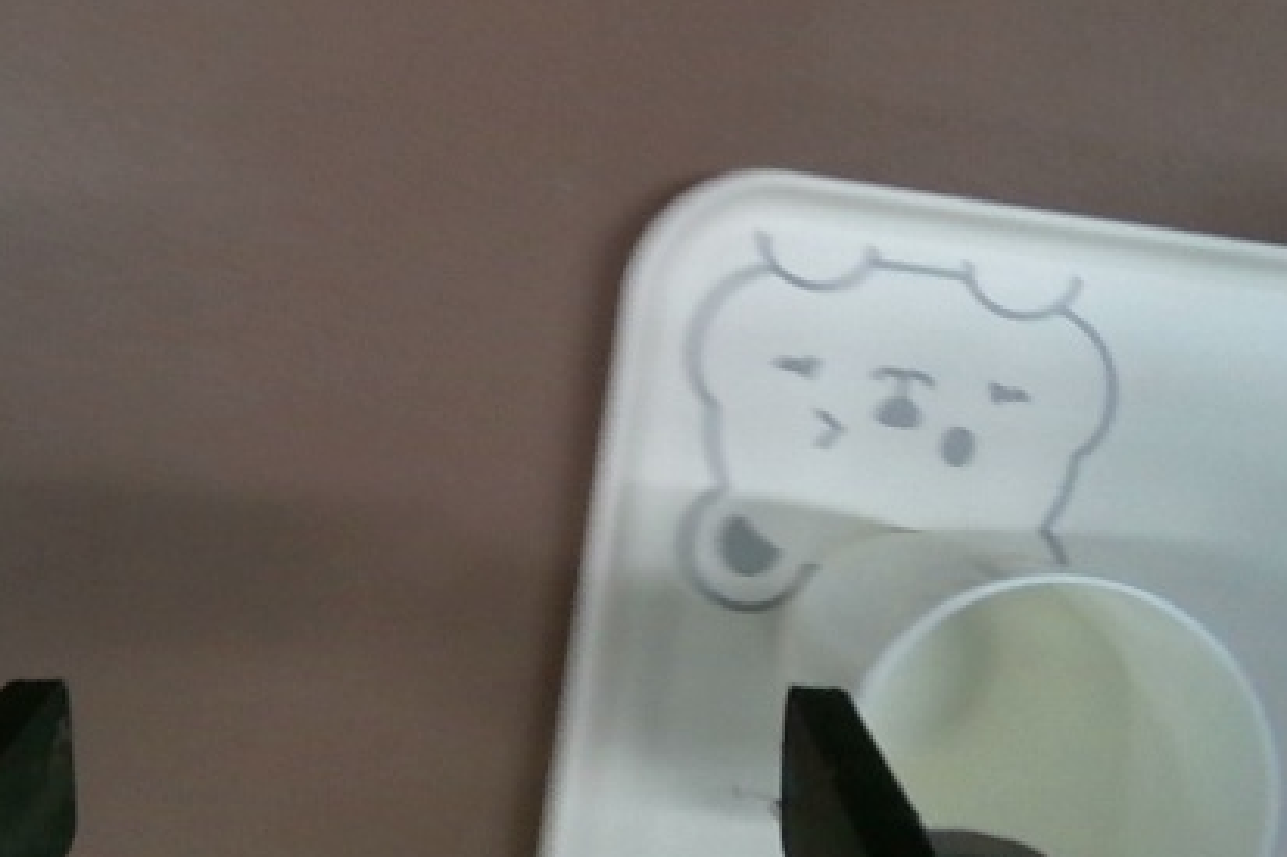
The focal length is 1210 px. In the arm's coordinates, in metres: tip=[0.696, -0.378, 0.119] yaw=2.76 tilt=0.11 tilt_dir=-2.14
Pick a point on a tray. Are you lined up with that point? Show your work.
Tray: at (1216, 422)
Where the gripper would land: (450, 564)
Gap right in the picture ≈ 0.185 m
Gap up in the picture ≈ 0.031 m
Picture right, in the arm's axes = (cos(yaw), sin(yaw)) = (cos(2.76), sin(2.76)) = (-0.928, 0.372)
Picture up, in the arm's axes = (-sin(yaw), cos(yaw)) = (-0.372, -0.928)
Move = gap right · picture right + gap up · picture up = 0.185 · (-0.928, 0.372) + 0.031 · (-0.372, -0.928) = (-0.183, 0.040) m
Goal = tip + move = (0.696, -0.378) + (-0.183, 0.040) = (0.513, -0.338) m
Distance to move = √((-0.183)² + 0.040²) = 0.187 m
Lined up (within 0.02 m)? 0.187 ≥ 0.02, so no
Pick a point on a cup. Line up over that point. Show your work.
Cup: at (1048, 708)
Where the gripper would land: (450, 564)
Gap right in the picture ≈ 0.144 m
Gap up in the picture ≈ -0.037 m
Picture right, in the arm's axes = (cos(yaw), sin(yaw)) = (cos(2.76), sin(2.76)) = (-0.928, 0.372)
Picture up, in the arm's axes = (-sin(yaw), cos(yaw)) = (-0.372, -0.928)
Move = gap right · picture right + gap up · picture up = 0.144 · (-0.928, 0.372) + (-0.037) · (-0.372, -0.928) = (-0.120, 0.088) m
Goal = tip + move = (0.696, -0.378) + (-0.120, 0.088) = (0.576, -0.290) m
Distance to move = √((-0.120)² + 0.088²) = 0.149 m
Lined up before moving (within 0.02 m)? 0.149 ≥ 0.02, so no
